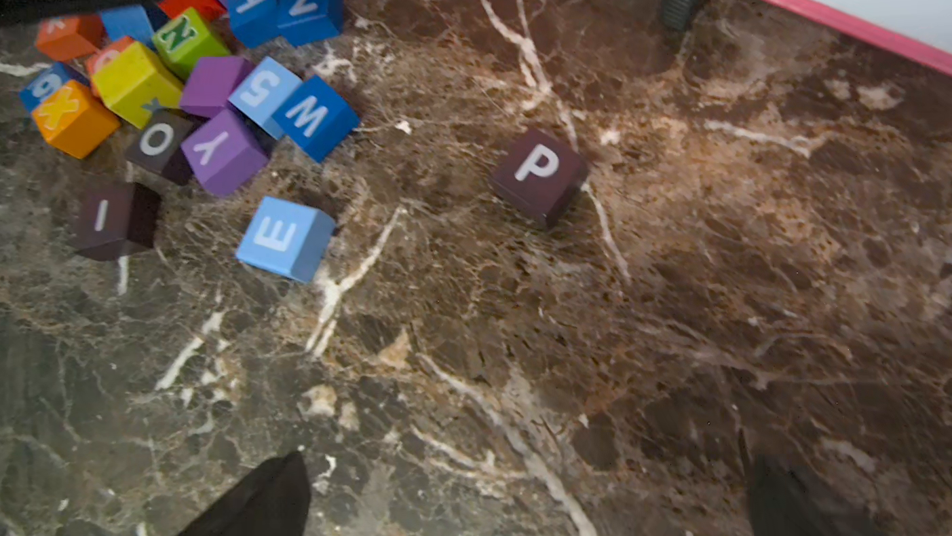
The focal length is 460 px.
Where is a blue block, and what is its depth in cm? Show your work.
Pixel: (288, 236)
Edge pixels: (250, 224), (323, 253)
Apparent size = √((323 − 250)² + (253 − 224)²) = 79 px
Actual size ≈ 3.4 cm
Distance = focal length × actual size ÷ apparent size = 460 × 3.4 ÷ 79 = 19.8 cm
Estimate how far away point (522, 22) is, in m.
0.238
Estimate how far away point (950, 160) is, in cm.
17.5
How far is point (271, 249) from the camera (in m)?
0.199
